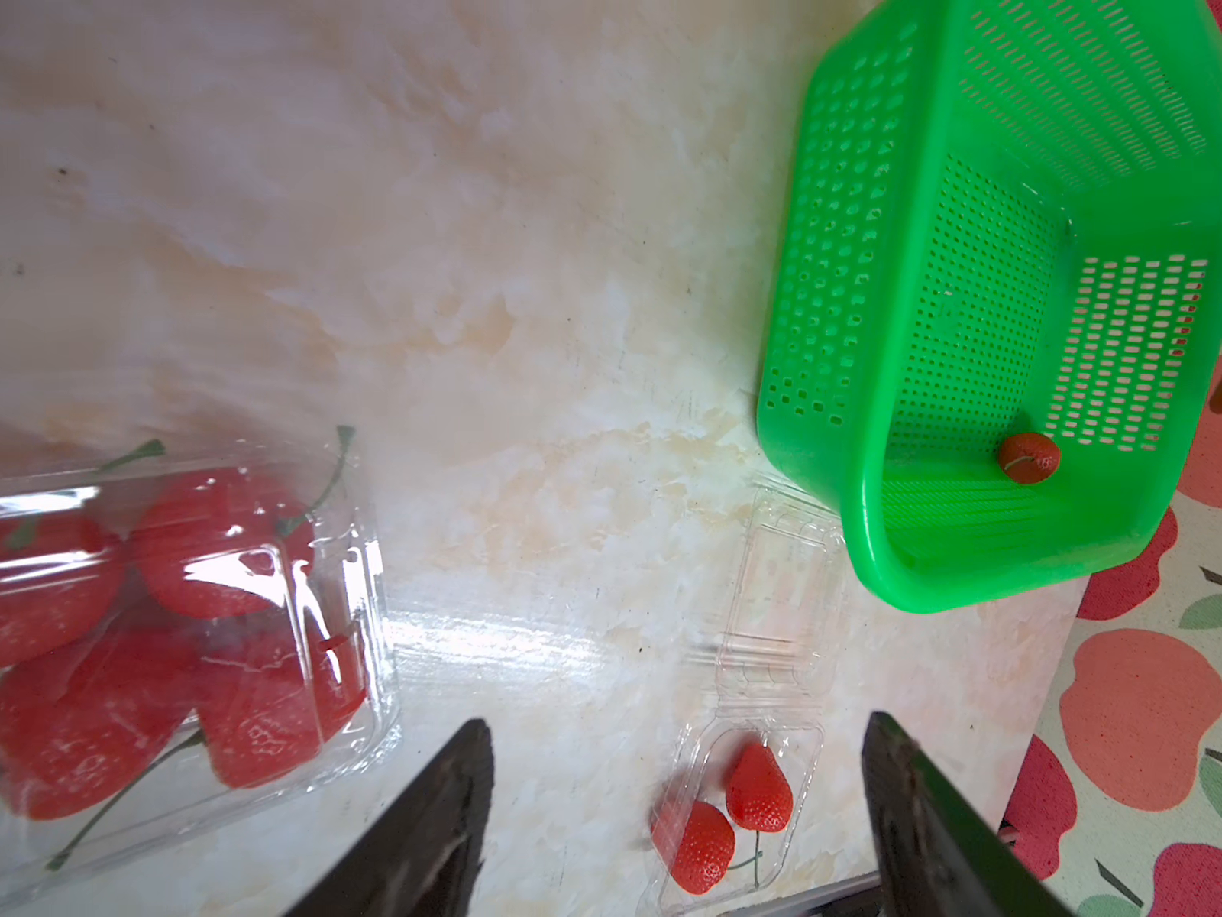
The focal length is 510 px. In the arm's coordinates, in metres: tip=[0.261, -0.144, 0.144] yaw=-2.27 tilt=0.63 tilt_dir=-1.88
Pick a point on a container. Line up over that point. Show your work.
Container: pixel (172, 676)
Going straight down, the gripper lands at: (483, 516)
Error right in the image: about -0.086 m
Error up in the image: about -0.010 m
Image right, in the arm's axes = (cos(yaw), sin(yaw)) = (cos(-2.27), sin(-2.27)) = (-0.644, -0.765)
Image up, in the arm's axes = (-sin(yaw), cos(yaw)) = (0.765, -0.644)
Move = error right * image right + error up * image up = -0.086 * (-0.644, -0.765) + (-0.010) * (0.765, -0.644) = (0.048, 0.072) m
Goal = tip + move = (0.261, -0.144) + (0.048, 0.072) = (0.309, -0.072) m
Distance to move = sqrt(0.048^2 + 0.072^2) = 0.087 m
Lined up to begin with (within 0.02 m)? 0.087 >= 0.02, so no
